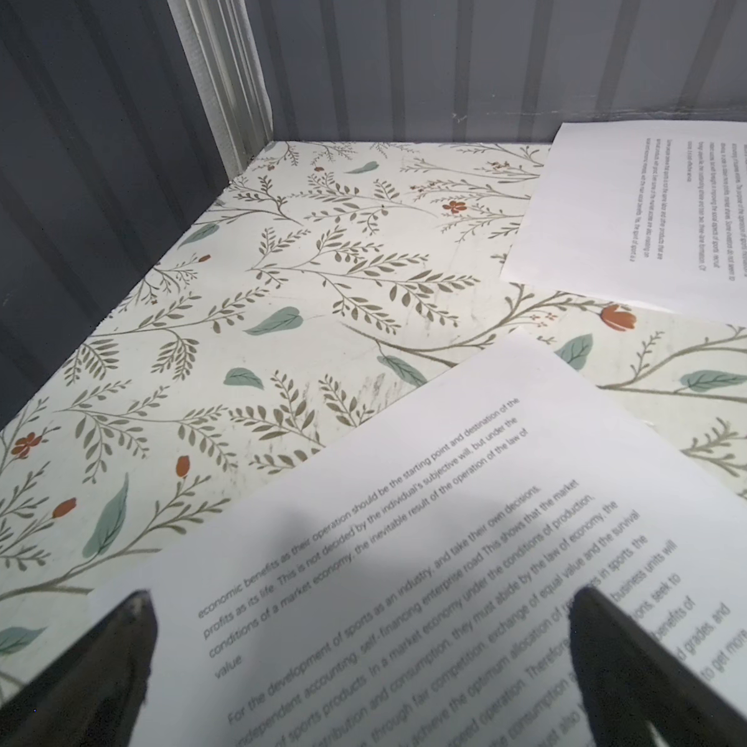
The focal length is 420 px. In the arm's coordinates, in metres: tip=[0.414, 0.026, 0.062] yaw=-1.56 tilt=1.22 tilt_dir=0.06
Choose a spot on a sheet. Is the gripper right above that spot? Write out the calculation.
Sheet: pixel (363, 610)
Where the gripper would land: (378, 664)
Error right in the picture ≈ -0.004 m
Error up in the picture ≈ 0.014 m
Picture right, in the arm's axes = (cos(yaw), sin(yaw)) = (cos(-1.56), sin(-1.56)) = (0.011, -1.000)
Picture up, in the arm's axes = (-sin(yaw), cos(yaw)) = (1.000, 0.011)
Move = error right × picture right + error up × picture up = -0.004 × (0.011, -1.000) + 0.014 × (1.000, 0.011) = (0.014, 0.004) m
New position = tip + move = (0.414, 0.026) + (0.014, 0.004) = (0.428, 0.030) m
Distance to move = √(0.014² + 0.004²) = 0.015 m
Lined up (within 0.02 m)? 0.015 < 0.02, so yes
